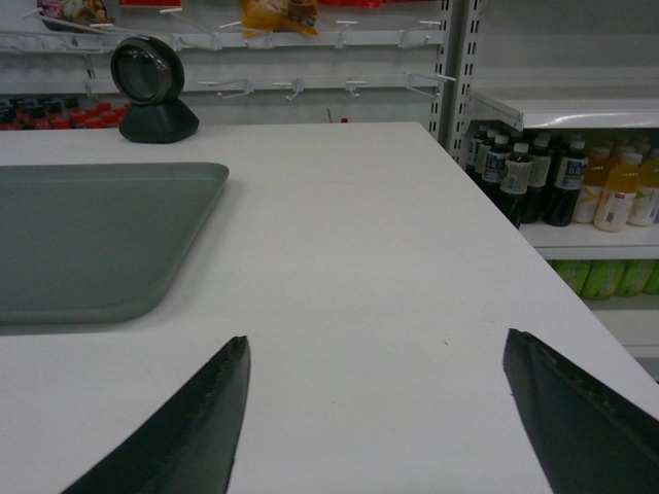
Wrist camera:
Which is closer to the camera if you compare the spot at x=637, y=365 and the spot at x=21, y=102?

the spot at x=637, y=365

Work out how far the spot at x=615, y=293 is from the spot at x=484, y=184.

approximately 54.7 centimetres

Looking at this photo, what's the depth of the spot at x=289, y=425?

approximately 18.3 centimetres

